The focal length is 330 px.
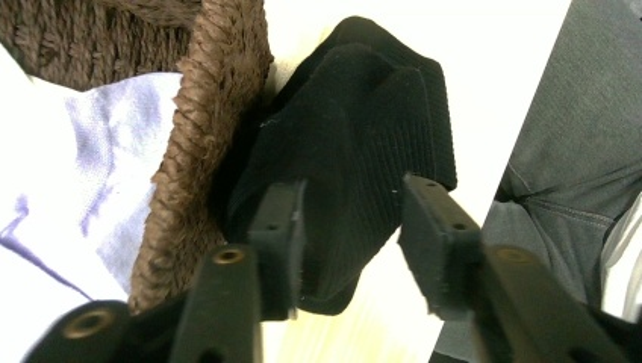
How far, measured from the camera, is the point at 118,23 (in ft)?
0.560

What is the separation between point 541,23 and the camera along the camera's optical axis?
0.219 metres

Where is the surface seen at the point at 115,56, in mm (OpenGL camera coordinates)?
(-109, 67, -173)

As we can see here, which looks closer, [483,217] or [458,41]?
[458,41]

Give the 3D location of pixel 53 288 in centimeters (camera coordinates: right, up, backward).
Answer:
(-13.2, -5.2, -16.1)

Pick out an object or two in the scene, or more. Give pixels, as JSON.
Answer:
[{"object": "ribbed black cloth", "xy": [356, 152]}]

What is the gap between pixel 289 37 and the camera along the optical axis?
7.62 inches

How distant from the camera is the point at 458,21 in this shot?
210 millimetres

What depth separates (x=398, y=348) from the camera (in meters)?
0.235

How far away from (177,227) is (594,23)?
39.0 cm

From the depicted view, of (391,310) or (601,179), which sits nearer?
(391,310)

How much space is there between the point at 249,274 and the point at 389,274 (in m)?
0.179

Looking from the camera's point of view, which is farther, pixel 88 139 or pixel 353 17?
pixel 353 17

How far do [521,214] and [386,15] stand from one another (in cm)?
30.2

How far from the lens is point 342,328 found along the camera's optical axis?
22.6 centimetres

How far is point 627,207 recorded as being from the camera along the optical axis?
32.8 centimetres

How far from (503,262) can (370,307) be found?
0.175 meters

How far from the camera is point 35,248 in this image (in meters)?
0.158
